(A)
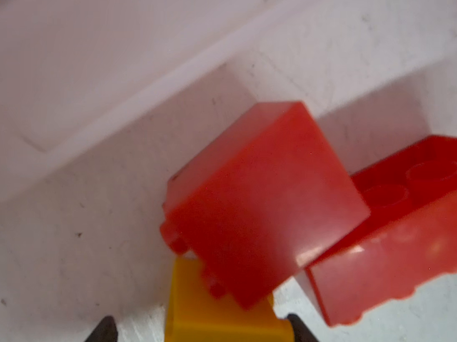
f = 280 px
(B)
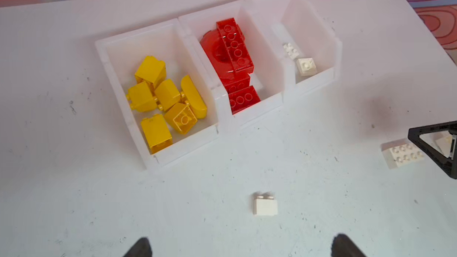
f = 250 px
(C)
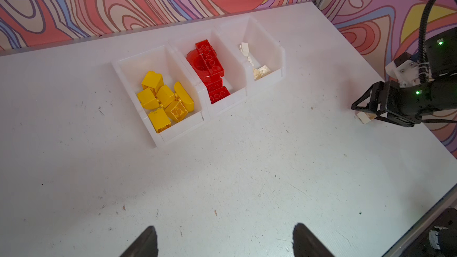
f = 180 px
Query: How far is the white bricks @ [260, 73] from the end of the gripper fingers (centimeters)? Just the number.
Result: 44.2
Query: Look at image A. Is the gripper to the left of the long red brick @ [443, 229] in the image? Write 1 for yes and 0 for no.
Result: 1
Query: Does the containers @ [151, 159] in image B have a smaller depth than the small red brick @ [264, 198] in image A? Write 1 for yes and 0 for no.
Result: 0
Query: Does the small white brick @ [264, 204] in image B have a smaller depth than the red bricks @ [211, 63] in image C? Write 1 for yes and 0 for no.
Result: 1
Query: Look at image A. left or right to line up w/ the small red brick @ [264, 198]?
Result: right
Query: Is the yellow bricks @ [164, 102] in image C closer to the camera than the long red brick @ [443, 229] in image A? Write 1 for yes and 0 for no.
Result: 0
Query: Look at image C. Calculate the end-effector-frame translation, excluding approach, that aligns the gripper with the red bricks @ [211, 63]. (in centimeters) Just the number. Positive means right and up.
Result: (-2.2, 4.5)
